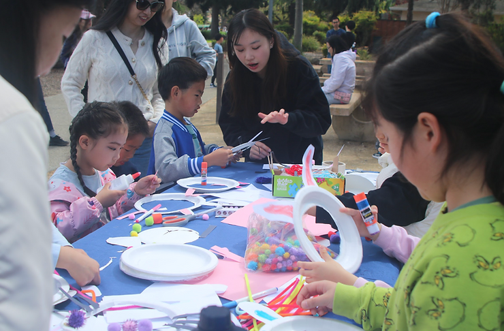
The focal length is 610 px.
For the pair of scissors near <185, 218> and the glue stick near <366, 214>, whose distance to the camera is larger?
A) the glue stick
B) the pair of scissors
B)

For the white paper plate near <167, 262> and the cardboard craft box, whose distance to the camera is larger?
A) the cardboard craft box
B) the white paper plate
A)

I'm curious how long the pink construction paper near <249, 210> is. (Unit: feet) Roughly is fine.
1 foot.

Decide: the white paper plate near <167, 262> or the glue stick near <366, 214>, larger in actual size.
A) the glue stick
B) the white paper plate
B)

